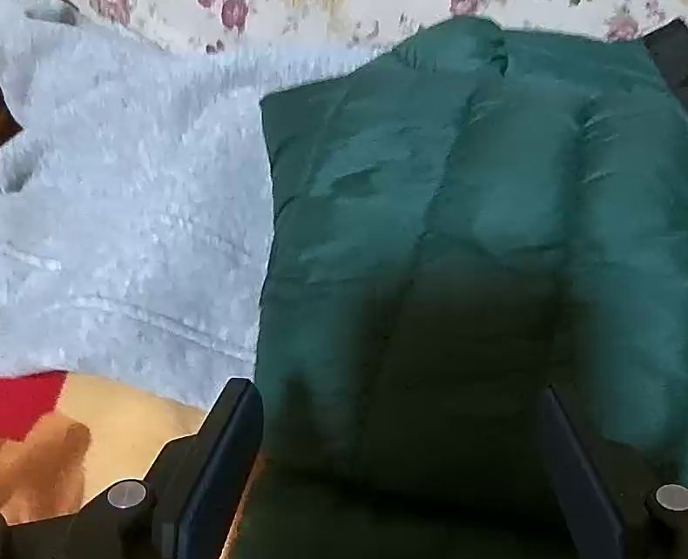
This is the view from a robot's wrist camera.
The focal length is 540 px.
- viewer distance to the spot at pixel [136, 525] (cm): 7
- the spot at pixel [521, 277] z distance from camera (cm): 16
- nearer the camera, the spot at pixel [435, 106] or the spot at pixel [602, 242]: spot at pixel [602, 242]
- the spot at pixel [420, 207] distance from lens (cm): 19
- the spot at pixel [57, 429] camera range (cm): 19
